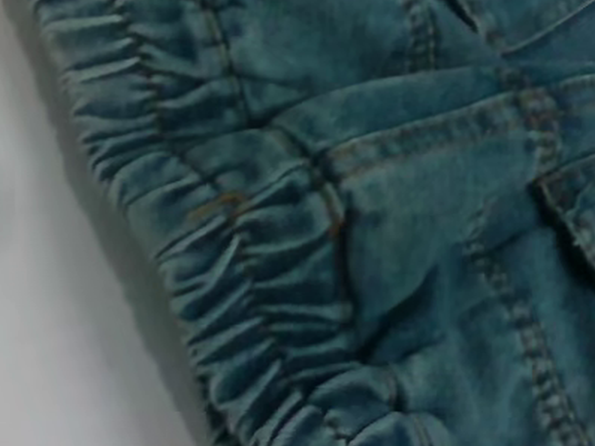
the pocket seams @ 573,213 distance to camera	0.309 m
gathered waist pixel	198,240
